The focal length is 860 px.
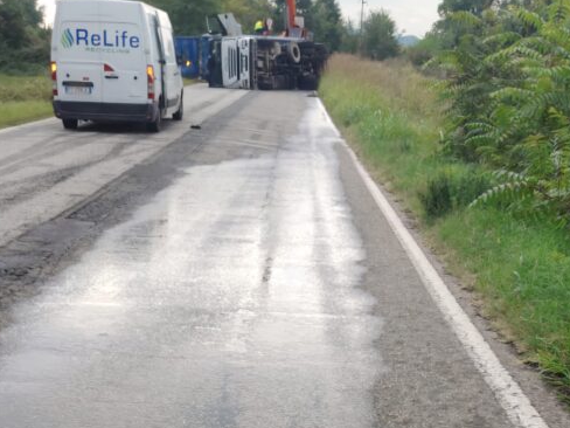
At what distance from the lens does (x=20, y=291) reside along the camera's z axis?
20.5 feet

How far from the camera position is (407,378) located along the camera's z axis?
4.82m

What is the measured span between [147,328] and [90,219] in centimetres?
386

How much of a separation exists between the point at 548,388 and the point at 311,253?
3.44 m

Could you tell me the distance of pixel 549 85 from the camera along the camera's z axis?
10222 mm

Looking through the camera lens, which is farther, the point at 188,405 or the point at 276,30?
the point at 276,30

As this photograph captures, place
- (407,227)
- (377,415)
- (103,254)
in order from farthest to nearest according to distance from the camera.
1. (407,227)
2. (103,254)
3. (377,415)

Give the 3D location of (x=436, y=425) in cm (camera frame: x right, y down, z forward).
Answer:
(73, 102, 416)

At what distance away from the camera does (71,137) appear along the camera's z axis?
17.1 metres

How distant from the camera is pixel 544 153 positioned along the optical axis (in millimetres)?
9174

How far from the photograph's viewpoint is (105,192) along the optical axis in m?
10.8

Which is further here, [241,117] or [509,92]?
[241,117]

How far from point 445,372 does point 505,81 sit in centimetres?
878

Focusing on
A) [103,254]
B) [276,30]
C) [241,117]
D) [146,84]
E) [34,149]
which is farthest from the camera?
[276,30]

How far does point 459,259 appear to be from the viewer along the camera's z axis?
787cm

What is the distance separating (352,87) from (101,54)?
15.8m

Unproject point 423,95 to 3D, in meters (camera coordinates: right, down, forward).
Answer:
(4.14, -3.55, 25.67)

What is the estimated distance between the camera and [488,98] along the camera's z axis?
42.3 feet

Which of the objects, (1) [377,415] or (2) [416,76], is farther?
(2) [416,76]

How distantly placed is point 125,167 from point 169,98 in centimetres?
695

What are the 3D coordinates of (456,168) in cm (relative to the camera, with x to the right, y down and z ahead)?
(244, -64, 1225)

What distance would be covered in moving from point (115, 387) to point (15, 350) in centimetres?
86

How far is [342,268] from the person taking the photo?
7.44 meters
